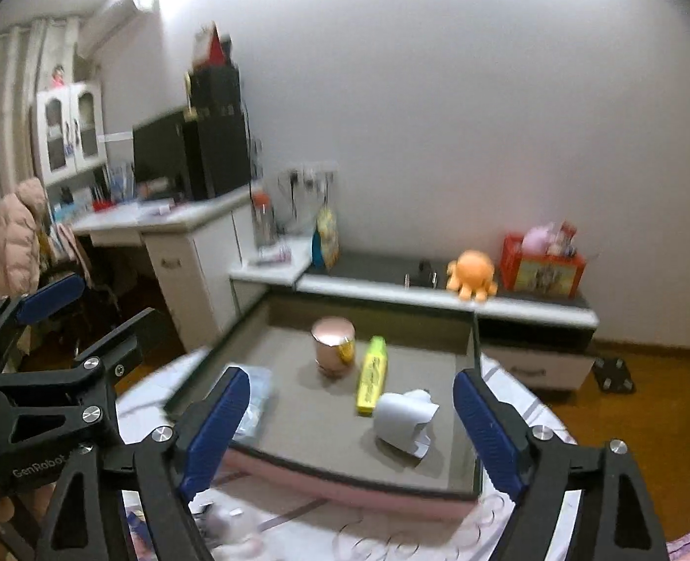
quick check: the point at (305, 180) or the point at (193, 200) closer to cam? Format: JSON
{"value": "point at (193, 200)"}
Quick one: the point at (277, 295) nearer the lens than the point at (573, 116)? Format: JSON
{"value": true}
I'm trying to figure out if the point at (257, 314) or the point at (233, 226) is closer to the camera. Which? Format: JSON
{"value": "point at (257, 314)"}
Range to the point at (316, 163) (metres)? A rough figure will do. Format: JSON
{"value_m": 1.25}
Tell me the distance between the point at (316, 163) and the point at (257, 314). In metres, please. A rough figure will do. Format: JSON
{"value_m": 1.03}
